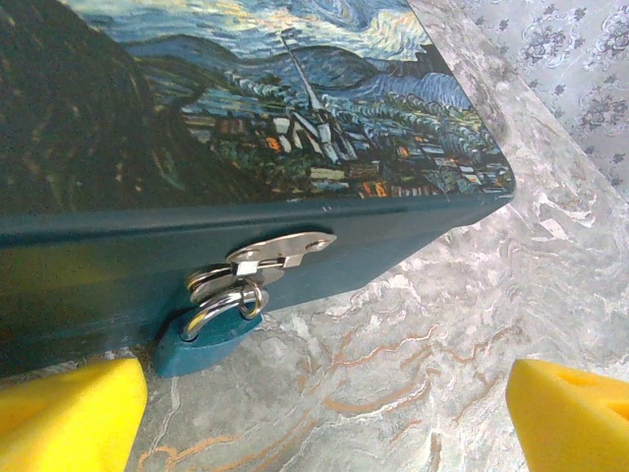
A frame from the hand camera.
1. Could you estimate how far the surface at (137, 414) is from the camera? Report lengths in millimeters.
The surface at (137, 414) is at a depth of 92 mm.
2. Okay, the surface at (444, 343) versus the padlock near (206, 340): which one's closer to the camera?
In the comparison between the surface at (444, 343) and the padlock near (206, 340), the closer to the camera is the padlock near (206, 340).
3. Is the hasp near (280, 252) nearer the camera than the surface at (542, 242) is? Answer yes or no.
yes
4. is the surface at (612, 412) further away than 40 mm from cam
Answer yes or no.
yes
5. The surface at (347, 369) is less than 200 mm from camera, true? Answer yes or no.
yes
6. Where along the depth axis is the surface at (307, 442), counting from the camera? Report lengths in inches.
The surface at (307, 442) has a depth from the camera of 4.8 in.
